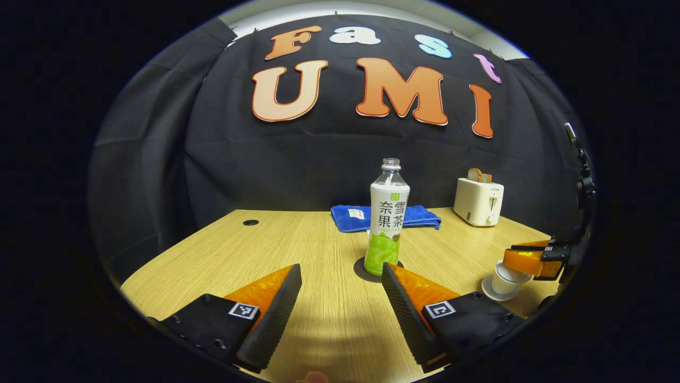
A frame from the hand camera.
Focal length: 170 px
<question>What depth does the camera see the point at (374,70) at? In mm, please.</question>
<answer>464 mm</answer>
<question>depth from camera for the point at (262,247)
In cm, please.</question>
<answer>38.1 cm</answer>
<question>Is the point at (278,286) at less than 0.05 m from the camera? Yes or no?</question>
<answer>no</answer>
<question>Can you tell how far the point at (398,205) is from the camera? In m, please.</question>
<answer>0.235 m</answer>
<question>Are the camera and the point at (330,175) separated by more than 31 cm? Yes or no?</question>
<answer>yes</answer>
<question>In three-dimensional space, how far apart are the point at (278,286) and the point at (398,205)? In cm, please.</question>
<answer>19.5 cm</answer>
